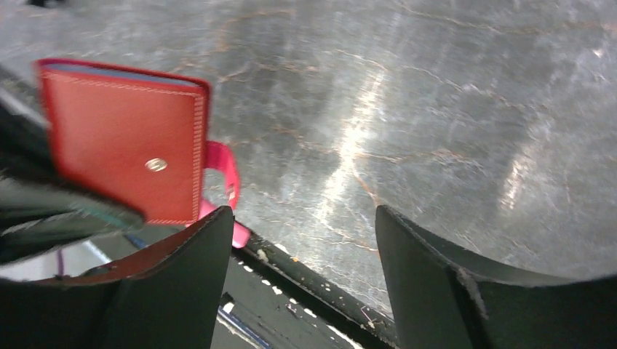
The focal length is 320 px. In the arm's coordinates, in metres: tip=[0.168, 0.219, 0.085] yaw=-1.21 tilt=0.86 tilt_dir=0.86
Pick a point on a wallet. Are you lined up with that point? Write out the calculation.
Wallet: pixel (134, 150)
Spot straight below the gripper: (360, 185)
Gap right in the image ≈ -0.093 m
Gap up in the image ≈ 0.028 m
Image right, in the arm's axes = (cos(yaw), sin(yaw)) = (cos(-1.21), sin(-1.21)) = (0.353, -0.936)
Image up, in the arm's axes = (-sin(yaw), cos(yaw)) = (0.936, 0.353)
Move = gap right * image right + gap up * image up = -0.093 * (0.353, -0.936) + 0.028 * (0.936, 0.353) = (-0.007, 0.097) m
New position = tip + move = (0.168, 0.219) + (-0.007, 0.097) = (0.161, 0.316) m
Length of the move = sqrt((-0.007)^2 + 0.097^2) = 0.097 m
Lined up (within 0.02 m)? 0.097 >= 0.02, so no
